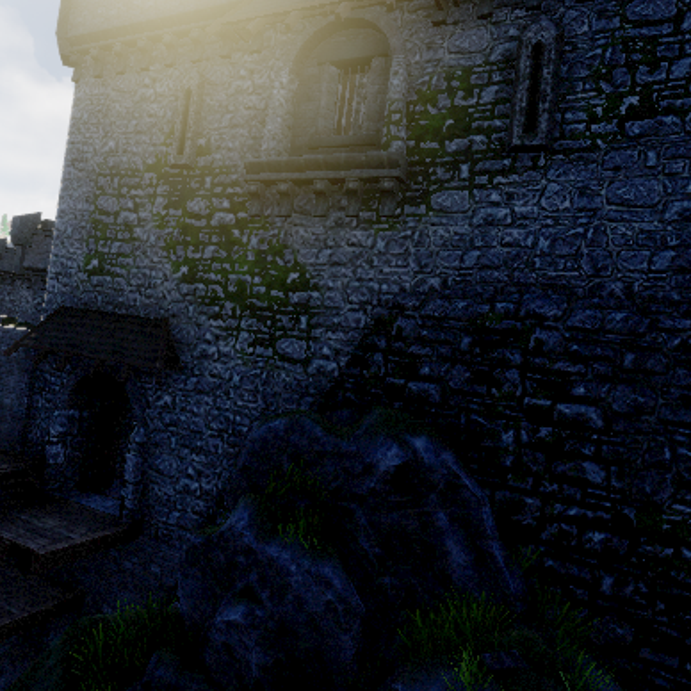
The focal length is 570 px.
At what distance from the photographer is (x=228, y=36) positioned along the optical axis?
1429 cm

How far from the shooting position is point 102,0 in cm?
1689

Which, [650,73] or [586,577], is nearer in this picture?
[586,577]

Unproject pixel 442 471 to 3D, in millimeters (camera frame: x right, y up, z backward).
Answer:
(1667, -2151, -10017)

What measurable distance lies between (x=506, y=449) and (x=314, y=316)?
5.35 metres

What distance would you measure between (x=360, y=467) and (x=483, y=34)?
9503 millimetres

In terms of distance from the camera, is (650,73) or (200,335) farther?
(200,335)

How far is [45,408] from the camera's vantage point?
17419 mm

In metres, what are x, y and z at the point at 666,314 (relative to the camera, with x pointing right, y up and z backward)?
(5.74, 0.58, -10.32)

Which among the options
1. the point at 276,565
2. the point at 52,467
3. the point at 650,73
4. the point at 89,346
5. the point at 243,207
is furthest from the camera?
the point at 52,467

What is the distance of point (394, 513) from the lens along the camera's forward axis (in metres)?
9.83

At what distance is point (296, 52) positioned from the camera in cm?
1411

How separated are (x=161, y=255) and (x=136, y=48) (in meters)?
6.60

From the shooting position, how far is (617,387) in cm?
1027

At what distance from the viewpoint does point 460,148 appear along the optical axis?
12.2 m

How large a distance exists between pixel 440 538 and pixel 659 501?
12.0 feet

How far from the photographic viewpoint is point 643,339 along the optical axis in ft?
33.7

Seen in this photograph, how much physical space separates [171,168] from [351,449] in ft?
33.3

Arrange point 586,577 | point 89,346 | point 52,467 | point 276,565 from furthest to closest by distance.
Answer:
point 52,467
point 89,346
point 586,577
point 276,565

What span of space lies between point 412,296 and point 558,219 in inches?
130

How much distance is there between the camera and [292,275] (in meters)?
13.9

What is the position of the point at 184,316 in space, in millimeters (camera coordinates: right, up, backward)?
(-4371, 824, -15272)
